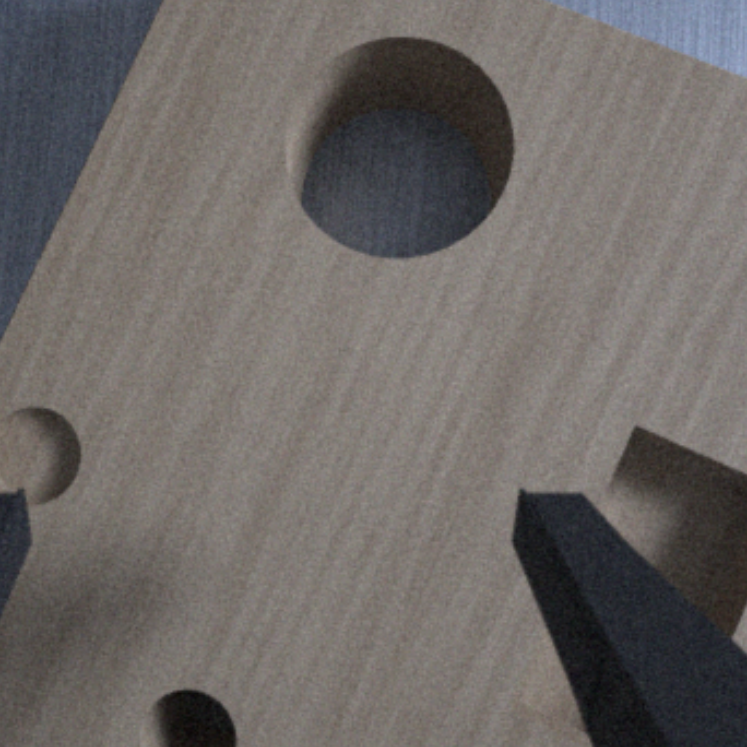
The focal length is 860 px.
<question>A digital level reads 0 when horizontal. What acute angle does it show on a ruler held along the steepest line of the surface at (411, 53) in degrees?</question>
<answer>90</answer>
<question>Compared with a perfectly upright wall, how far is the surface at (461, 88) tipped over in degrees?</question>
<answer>0</answer>
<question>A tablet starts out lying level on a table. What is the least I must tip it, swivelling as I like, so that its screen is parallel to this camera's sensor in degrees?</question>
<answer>5</answer>
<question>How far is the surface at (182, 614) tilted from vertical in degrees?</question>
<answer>90</answer>
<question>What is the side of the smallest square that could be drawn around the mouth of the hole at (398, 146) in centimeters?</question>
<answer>4.1</answer>
